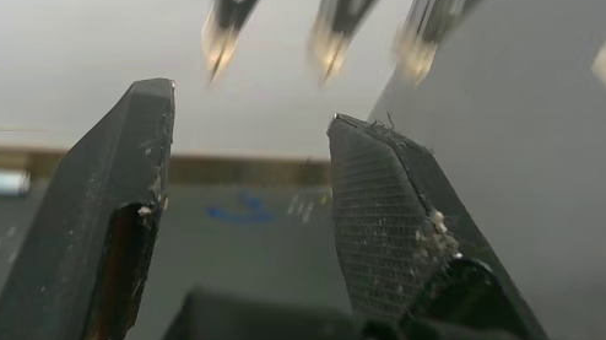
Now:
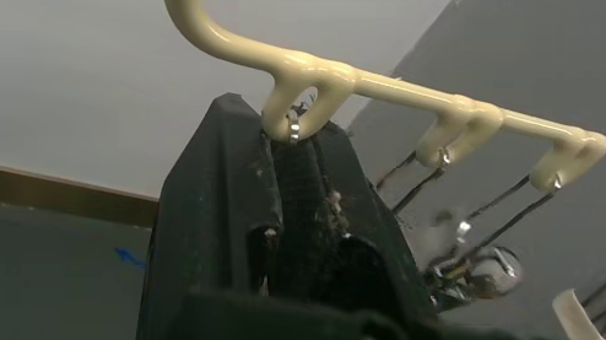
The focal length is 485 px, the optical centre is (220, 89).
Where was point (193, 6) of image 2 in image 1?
moved
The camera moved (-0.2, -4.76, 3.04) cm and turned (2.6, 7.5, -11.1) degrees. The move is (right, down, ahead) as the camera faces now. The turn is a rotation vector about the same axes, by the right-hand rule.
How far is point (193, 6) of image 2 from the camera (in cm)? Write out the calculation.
Match in image 1: it moved, so can't triangulate
Depth ≈ 7.0 cm
